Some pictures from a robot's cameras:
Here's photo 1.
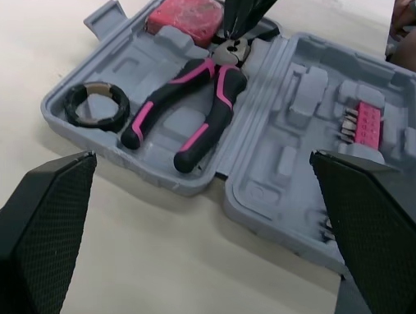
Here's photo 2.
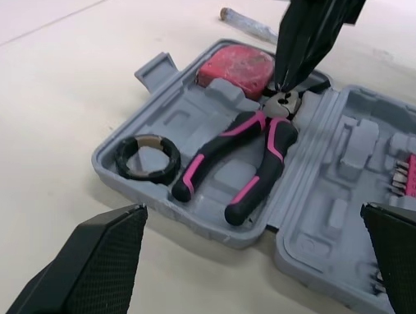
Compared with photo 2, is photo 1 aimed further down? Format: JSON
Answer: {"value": "yes"}
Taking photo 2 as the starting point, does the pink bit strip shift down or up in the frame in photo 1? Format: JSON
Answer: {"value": "up"}
